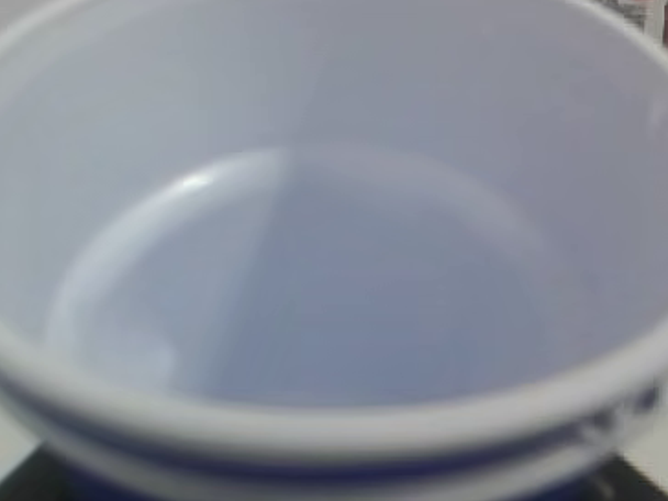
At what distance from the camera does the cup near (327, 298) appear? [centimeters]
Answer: ~13.0 cm.
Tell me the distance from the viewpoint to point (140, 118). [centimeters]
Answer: ~11.0 cm.
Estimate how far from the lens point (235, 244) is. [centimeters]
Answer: ~12.3 cm.
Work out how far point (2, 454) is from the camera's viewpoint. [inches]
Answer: ~14.2 in.
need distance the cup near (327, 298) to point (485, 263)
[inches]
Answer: ~0.9 in.
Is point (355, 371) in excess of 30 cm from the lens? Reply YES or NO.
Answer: NO.
